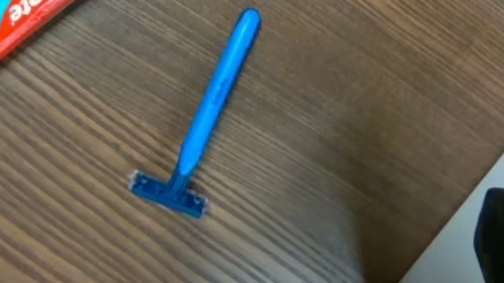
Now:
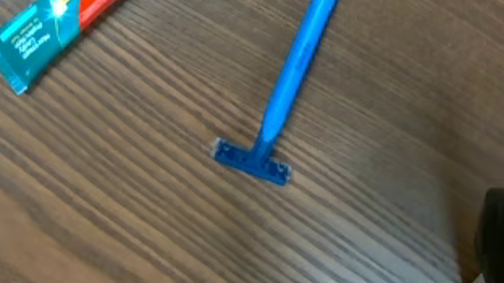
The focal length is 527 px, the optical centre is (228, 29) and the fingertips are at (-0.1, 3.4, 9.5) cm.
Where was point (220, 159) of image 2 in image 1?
[137, 191]
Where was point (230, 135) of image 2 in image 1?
[147, 167]
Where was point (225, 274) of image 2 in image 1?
out of view
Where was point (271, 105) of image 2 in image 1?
[189, 138]
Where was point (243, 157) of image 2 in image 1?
[160, 190]
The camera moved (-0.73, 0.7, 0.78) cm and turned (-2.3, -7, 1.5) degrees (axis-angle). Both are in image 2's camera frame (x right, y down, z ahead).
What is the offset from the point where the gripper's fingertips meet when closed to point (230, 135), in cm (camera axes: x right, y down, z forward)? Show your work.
Match in image 1: (147, 167)
Lens distortion: small
Corrected for the turn = (147, 167) rotated by (2.3, 7, -1.5) degrees = (216, 144)
Disparity in x = 216 − 230 = -14 px
Pixels from centre = 216 − 228 = -12 px
Depth = (focal length × move right − pixels from centre × move ahead) ÷ disparity = (527 × (-0.73) − (-12) × 0.78) ÷ (-14) = (-384.71 − (-9.36)) ÷ (-14) = -375.35 ÷ (-14) = 26.8 cm
Right of the camera = (x − centre x) × depth ÷ focal length = (230 − 228) × 26.8 ÷ 527 = 0.1 cm
Down from the camera = (y − centre y) × depth ÷ focal length = (135 − 29) × 26.8 ÷ 527 = 5.4 cm
Offset = (right, down, depth) − fingertips = (0.1, 5.4, 26.8) − (-0.1, 3.4, 9.5) = (0.2, 2.0, 17.3) cm
Is that point where the fingertips would close? no
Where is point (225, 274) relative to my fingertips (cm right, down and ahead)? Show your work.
Match in image 1: out of view, so can't triangulate
Depth ≈ 28.9 cm
Right of the camera = (x − centre x) × depth ÷ focal length = (225 − 228) × 28.9 ÷ 527 = -0.2 cm
Down from the camera = (y − centre y) × depth ÷ focal length = (274 − 29) × 28.9 ÷ 527 = 13.4 cm
Offset = (right, down, depth) − fingertips = (-0.2, 13.4, 28.9) − (-0.1, 3.4, 9.5) = (-0.1, 10.0, 19.4) cm
Is that point where the fingertips would close? no
